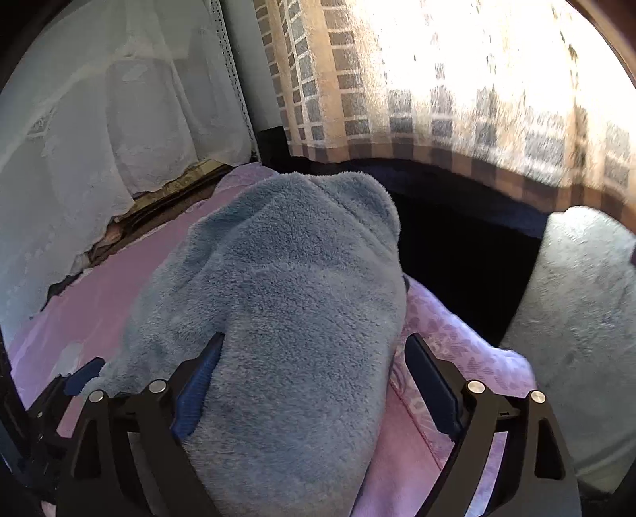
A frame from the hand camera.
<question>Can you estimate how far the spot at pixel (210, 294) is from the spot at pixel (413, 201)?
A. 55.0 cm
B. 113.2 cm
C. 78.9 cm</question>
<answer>A. 55.0 cm</answer>
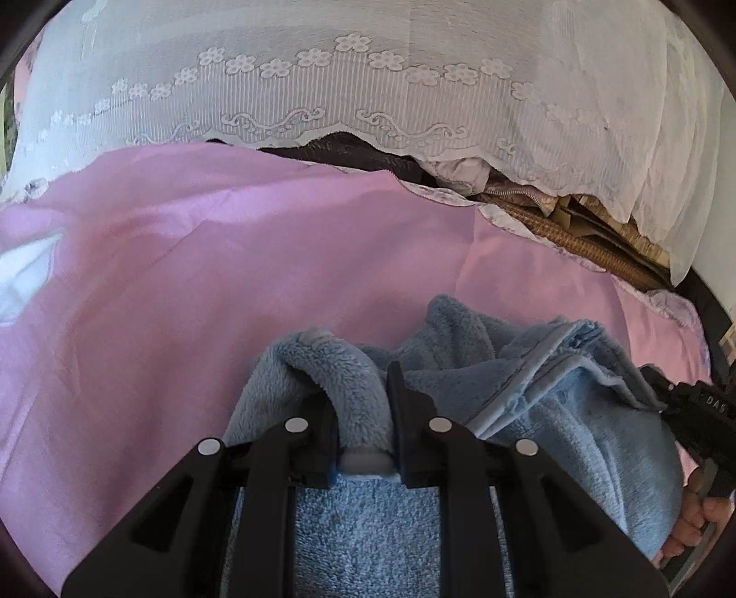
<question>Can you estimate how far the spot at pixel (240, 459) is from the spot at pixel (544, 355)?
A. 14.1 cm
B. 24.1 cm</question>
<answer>A. 14.1 cm</answer>
